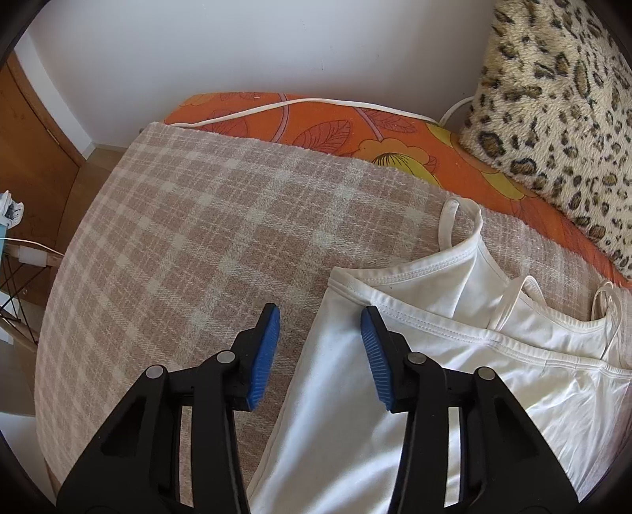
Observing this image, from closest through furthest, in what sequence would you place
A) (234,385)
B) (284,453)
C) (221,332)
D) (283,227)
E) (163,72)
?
(234,385) → (284,453) → (221,332) → (283,227) → (163,72)

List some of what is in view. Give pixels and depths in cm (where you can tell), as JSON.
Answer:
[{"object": "leopard-print cushion", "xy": [553, 99]}, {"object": "white cable", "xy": [321, 100]}, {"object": "thin straps", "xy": [446, 226], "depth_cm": 14.7}, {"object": "orange flowered sheet", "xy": [356, 131], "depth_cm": 19.2}]

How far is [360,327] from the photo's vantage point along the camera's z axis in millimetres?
117

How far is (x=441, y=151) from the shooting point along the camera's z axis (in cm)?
18.0

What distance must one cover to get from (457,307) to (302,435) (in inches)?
4.16

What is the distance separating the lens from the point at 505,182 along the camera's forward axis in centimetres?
16.4

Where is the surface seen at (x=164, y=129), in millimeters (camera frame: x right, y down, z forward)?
(-176, -139, 216)

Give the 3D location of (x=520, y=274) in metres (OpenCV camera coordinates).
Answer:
(0.146, 0.017, 0.129)

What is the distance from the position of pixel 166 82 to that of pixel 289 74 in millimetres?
301

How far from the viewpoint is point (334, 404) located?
10.5 centimetres

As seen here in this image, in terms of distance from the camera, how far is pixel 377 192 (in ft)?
0.524

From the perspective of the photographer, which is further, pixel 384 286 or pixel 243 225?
pixel 243 225

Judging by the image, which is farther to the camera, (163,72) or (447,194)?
(163,72)

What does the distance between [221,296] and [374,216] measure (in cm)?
10.8

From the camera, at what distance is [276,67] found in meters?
0.258

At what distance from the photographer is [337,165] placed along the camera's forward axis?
0.559 feet

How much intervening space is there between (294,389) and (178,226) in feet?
0.453

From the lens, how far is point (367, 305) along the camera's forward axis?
0.383 ft
